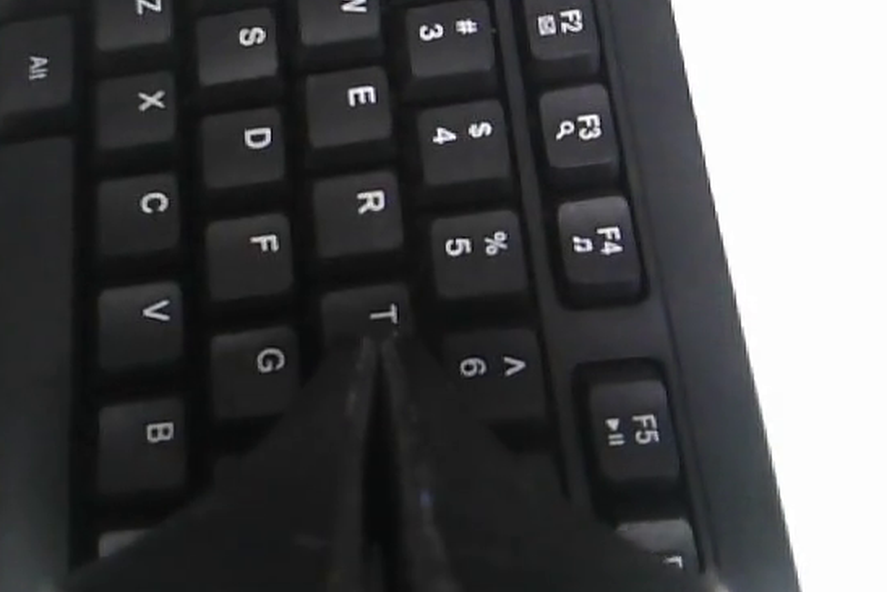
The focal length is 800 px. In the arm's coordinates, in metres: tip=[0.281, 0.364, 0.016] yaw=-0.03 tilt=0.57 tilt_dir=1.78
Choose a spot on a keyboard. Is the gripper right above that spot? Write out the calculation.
Keyboard: at (261, 111)
Going straight down, the gripper lands at: (379, 436)
Error right in the image ≈ -0.022 m
Error up in the image ≈ 0.053 m
Image right, in the arm's axes = (cos(yaw), sin(yaw)) = (cos(-0.03), sin(-0.03)) = (1.000, -0.030)
Image up, in the arm's axes = (-sin(yaw), cos(yaw)) = (0.030, 1.000)
Move = error right × image right + error up × image up = -0.022 × (1.000, -0.030) + 0.053 × (0.030, 1.000) = (-0.020, 0.054) m
New position = tip + move = (0.281, 0.364) + (-0.020, 0.054) = (0.261, 0.418) m
Length of the move = √((-0.020)² + 0.054²) = 0.058 m
Lined up (within 0.02 m)? 0.058 ≥ 0.02, so no
